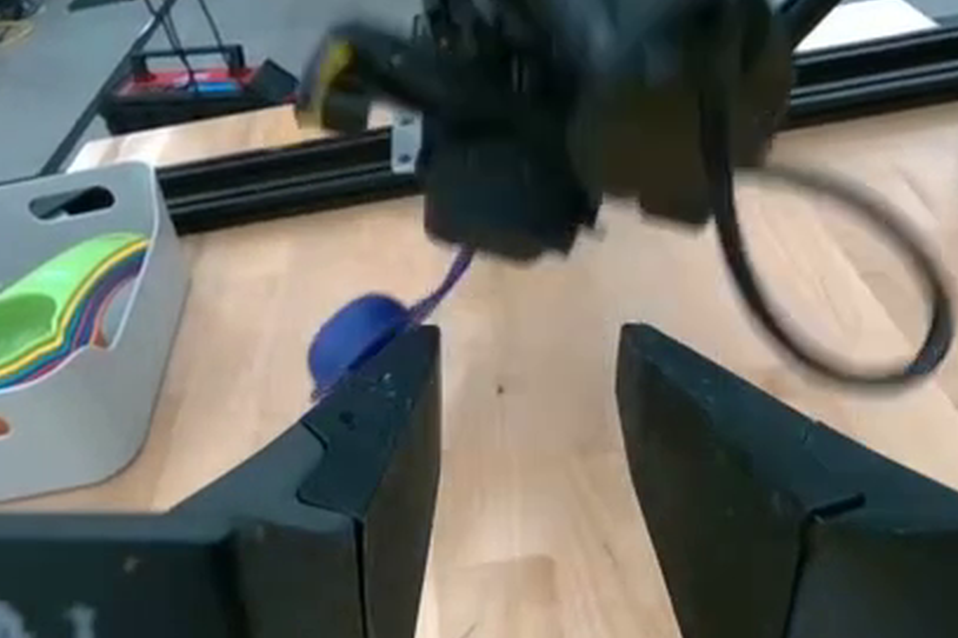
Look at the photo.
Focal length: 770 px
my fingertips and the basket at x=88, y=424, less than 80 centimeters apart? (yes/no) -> yes
